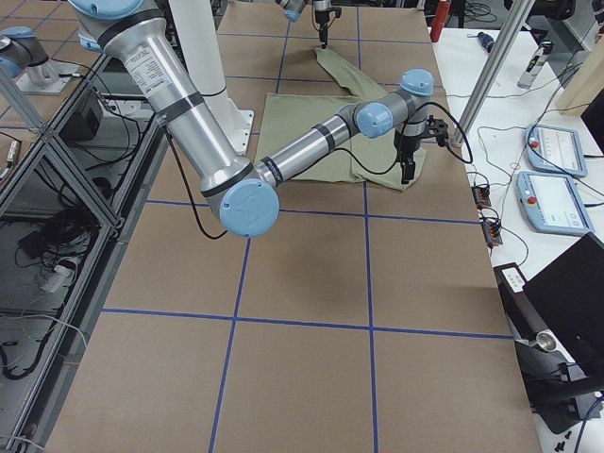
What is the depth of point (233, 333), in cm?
100.0
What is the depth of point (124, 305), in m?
1.048
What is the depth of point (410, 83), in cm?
79.1
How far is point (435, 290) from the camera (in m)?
1.081
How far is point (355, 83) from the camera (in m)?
1.700
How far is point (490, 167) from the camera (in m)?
1.521
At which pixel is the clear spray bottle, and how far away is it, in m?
(532, 67), 1.773 m
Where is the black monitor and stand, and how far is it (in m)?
(555, 317), 0.937 m
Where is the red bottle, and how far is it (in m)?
(440, 20), 2.009 m
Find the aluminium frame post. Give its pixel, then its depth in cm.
(517, 16), 101.4 cm
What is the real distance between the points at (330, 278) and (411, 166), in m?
0.417
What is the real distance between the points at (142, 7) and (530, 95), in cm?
195.6
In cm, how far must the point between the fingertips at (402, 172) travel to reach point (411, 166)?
11.6
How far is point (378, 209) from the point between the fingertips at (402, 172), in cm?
22.5
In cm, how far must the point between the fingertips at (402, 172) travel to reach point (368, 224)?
23.7
